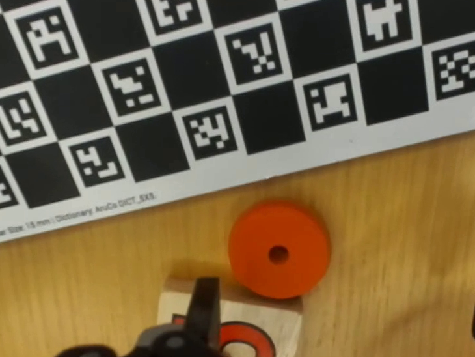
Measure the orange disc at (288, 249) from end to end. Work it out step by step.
True size ≈ 3.5 cm
Endpoints: (229, 249), (329, 249)
Size in the image = 329 − 229 = 100 px
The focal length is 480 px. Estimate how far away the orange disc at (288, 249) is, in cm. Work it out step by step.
Distance = focal length × true size / size in the image = 480 × 3.5 / 100 = 16.8 cm
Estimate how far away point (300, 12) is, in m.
0.141
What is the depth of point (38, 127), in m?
0.156
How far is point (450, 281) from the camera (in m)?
0.181
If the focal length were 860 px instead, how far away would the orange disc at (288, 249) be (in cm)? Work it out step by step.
Distance = focal length × true size / size in the image = 860 × 3.5 / 100 = 30.1 cm
